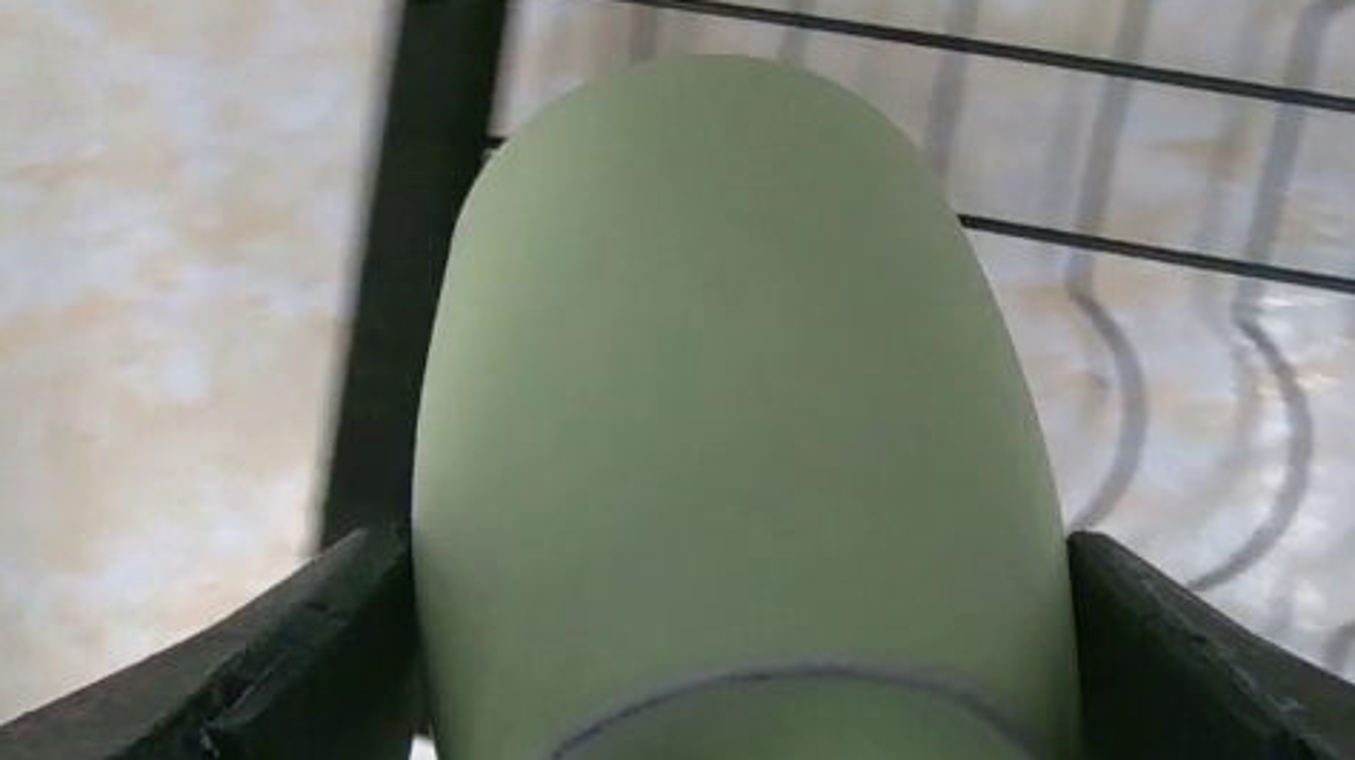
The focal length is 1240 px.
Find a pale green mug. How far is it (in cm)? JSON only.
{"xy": [741, 532], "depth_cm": 10.8}
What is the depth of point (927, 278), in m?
0.135
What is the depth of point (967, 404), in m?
0.125
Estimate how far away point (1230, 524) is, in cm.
29.3
